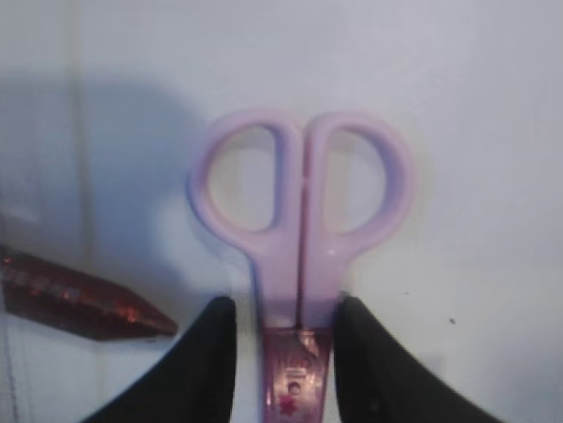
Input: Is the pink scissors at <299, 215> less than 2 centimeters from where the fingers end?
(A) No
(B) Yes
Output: (A)
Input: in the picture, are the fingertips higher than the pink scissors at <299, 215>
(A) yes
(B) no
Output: (B)
